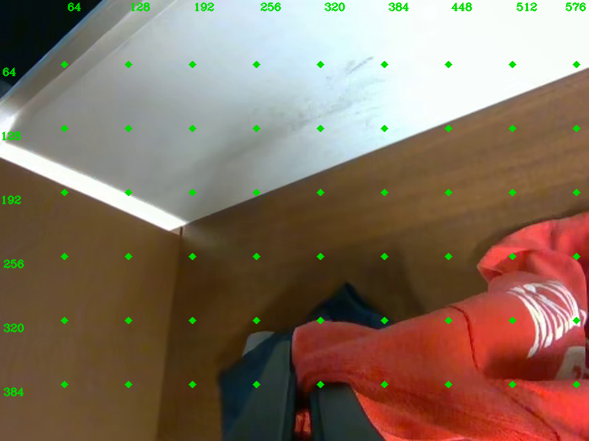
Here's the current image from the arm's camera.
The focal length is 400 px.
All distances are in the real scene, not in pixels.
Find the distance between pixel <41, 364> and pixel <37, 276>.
Approx. 13.0 centimeters.
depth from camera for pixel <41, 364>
Approx. 58.5 centimeters.
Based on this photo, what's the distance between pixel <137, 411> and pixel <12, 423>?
Approx. 18.8 centimeters.
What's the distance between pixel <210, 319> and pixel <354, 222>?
Approx. 31.8 centimeters.
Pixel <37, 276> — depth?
Approx. 61.6 centimeters.
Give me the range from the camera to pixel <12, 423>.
Approx. 53.8 centimeters.
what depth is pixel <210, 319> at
Approx. 72.3 centimeters.
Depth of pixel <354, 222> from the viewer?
Approx. 61.6 centimeters.
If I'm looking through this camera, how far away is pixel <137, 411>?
Approx. 68.1 centimeters.
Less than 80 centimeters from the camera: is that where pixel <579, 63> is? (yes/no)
Yes.
